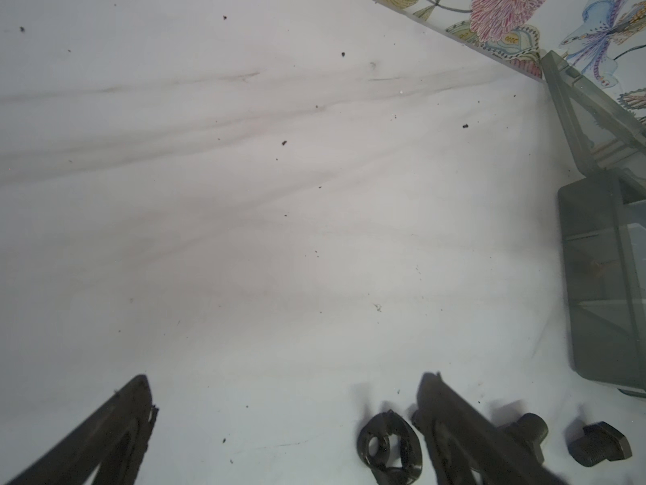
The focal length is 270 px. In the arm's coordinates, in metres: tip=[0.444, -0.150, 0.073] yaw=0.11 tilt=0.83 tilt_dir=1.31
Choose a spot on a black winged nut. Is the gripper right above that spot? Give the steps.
Black winged nut: at (388, 444)
Going straight down, the gripper lands at: (245, 365)
Gap right in the image ≈ 0.088 m
Gap up in the image ≈ -0.045 m
Image right, in the arm's axes = (cos(yaw), sin(yaw)) = (cos(0.11), sin(0.11)) = (0.994, 0.110)
Image up, in the arm's axes = (-sin(yaw), cos(yaw)) = (-0.110, 0.994)
Move = gap right × image right + gap up × image up = 0.088 × (0.994, 0.110) + (-0.045) × (-0.110, 0.994) = (0.092, -0.035) m
New position = tip + move = (0.444, -0.150) + (0.092, -0.035) = (0.536, -0.185) m
Distance to move = √(0.092² + (-0.035)²) = 0.098 m
Lined up (within 0.02 m)? 0.098 ≥ 0.02, so no
